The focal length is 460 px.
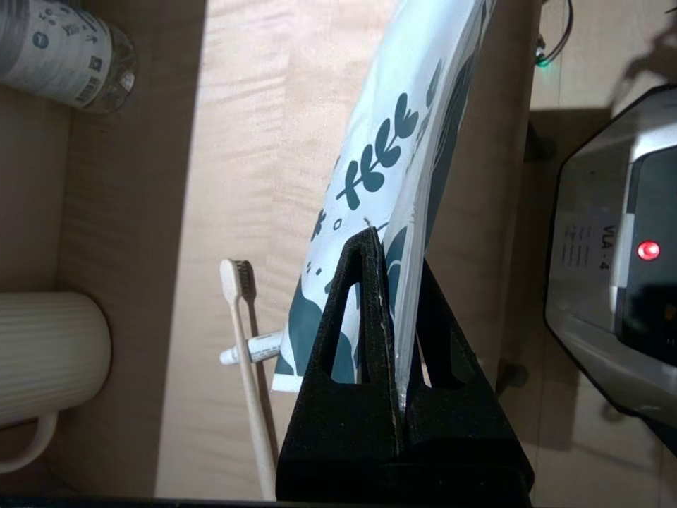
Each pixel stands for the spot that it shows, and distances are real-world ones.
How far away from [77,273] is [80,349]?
7.9 cm

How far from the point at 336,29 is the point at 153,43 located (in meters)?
0.16

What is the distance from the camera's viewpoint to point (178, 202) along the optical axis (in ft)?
1.07

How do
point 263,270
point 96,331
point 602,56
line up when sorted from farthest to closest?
point 602,56 → point 96,331 → point 263,270

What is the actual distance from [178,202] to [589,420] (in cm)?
81.9

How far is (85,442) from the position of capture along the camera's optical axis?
14.44 inches

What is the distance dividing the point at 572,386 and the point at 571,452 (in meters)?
0.12

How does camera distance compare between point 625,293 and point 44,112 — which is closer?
point 44,112

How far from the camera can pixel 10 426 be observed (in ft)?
1.13

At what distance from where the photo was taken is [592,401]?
2.670 feet

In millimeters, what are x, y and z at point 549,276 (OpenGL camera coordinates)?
(304, -32, -658)

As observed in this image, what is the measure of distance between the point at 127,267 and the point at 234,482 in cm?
17.6

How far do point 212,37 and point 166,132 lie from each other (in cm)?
7.5

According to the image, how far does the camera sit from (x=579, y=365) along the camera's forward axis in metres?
0.64

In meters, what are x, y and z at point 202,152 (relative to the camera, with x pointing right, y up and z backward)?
(-0.094, 0.069, -0.318)

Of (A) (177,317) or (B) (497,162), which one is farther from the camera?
(A) (177,317)

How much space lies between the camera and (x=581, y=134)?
0.86m

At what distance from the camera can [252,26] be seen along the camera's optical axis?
301 mm

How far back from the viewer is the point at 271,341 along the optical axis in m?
0.26

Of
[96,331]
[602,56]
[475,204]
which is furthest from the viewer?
[602,56]

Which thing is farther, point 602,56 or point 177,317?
point 602,56

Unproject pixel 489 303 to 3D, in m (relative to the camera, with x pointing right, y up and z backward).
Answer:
(0.079, -0.026, -0.241)

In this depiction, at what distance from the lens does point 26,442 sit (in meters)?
0.35
